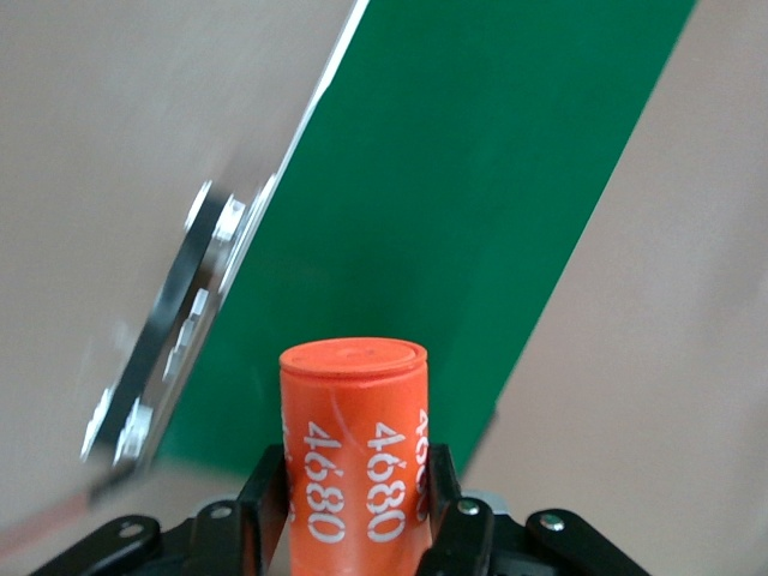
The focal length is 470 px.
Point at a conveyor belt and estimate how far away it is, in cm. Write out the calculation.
Position in the image: (480, 204)
Edge pixels: (290, 161), (552, 290)
Size in pixels = sqrt((552 - 290)^2 + (290 - 161)^2) = 292 px
Physical size ≈ 14.4 cm
Depth = focal length * physical size / size in pixels = 470 * 14.4 / 292 = 23.2 cm
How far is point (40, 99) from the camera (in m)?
0.220
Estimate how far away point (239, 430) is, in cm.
21.2
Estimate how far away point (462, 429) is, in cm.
24.4
